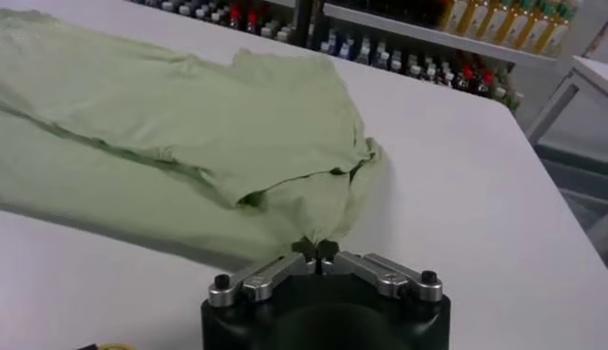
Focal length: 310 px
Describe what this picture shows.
A two-fingered gripper is at the edge of a crumpled pale green cloth garment on a white surface, with shelves of bottles behind it.
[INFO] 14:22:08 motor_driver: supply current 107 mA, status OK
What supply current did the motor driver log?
The motor driver logged a supply current of 107 mA.
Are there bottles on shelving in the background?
Yes, rows of bottles are visible on shelves in the background.
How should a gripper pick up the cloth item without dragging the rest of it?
Pinch an edge firmly and lift slowly.
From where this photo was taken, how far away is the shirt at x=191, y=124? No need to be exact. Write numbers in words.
thirty-five centimetres
